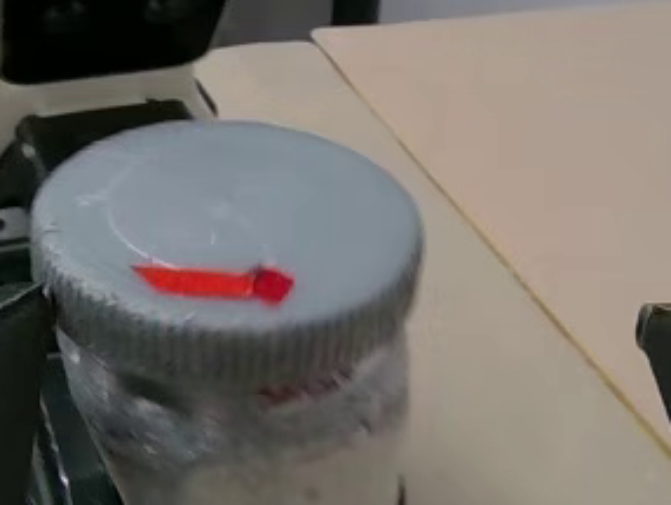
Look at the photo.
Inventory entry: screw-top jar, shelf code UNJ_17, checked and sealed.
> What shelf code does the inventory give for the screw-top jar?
Shelf code UNJ_17
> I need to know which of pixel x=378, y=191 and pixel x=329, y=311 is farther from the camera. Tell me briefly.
Probably pixel x=378, y=191.
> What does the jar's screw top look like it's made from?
It seems to be made of grey plastic.
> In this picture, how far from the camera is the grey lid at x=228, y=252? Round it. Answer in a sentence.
It's 10 cm away.
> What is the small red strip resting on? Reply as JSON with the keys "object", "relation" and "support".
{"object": "red strip", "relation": "on", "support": "grey lid"}
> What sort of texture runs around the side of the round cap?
It has fine vertical ridges all the way along its side.
